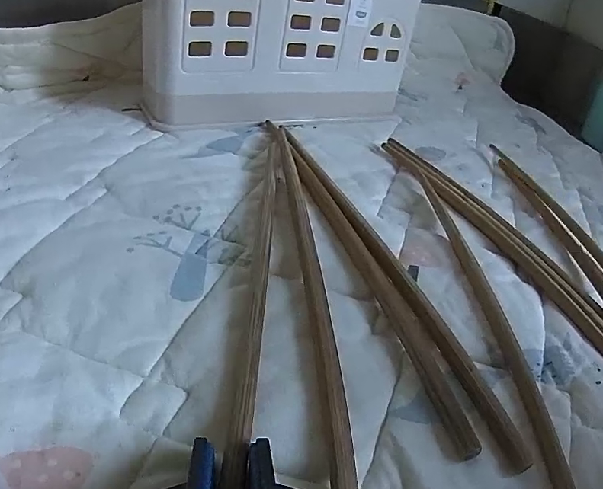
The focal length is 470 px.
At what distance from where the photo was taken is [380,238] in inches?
8.29

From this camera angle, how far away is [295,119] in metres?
0.315

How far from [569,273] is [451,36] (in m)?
0.344

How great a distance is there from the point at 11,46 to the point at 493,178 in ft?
1.154

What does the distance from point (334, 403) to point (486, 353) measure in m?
0.073

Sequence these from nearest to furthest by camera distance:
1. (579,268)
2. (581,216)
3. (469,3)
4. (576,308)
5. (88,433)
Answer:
1. (88,433)
2. (576,308)
3. (579,268)
4. (581,216)
5. (469,3)

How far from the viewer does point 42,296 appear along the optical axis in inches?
6.06

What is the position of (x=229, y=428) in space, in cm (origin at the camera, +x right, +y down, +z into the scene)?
(-2.0, 5.3, 12.7)

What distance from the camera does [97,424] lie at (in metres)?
0.119

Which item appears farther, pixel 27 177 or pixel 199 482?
pixel 27 177

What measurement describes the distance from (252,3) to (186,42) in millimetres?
46

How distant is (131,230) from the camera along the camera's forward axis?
0.193 m

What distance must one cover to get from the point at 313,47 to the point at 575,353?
0.232m

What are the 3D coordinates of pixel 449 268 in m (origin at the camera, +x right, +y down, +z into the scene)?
(0.069, 0.009, 0.211)

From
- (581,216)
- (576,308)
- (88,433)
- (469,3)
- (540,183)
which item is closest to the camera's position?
(88,433)

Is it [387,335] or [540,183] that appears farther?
[540,183]

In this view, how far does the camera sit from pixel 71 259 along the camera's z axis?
0.173 meters

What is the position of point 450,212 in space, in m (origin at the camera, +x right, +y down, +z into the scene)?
(0.083, -0.020, 0.254)

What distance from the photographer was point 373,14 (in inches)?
11.61

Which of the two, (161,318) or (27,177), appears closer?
(161,318)

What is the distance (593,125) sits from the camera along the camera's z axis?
0.506 metres

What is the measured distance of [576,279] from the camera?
229mm

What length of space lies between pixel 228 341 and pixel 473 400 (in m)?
0.089
